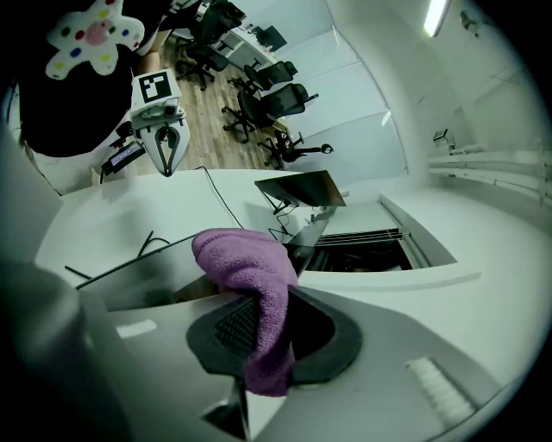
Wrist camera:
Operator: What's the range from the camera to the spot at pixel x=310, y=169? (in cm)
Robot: 260.6cm
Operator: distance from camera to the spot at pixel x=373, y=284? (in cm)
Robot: 45.7cm
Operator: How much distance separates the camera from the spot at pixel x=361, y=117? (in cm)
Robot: 178.0cm
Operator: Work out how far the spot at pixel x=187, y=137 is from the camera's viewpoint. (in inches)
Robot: 7.9in
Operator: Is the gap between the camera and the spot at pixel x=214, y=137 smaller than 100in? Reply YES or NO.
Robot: YES
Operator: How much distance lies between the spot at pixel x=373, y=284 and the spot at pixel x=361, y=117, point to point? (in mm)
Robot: 2805mm
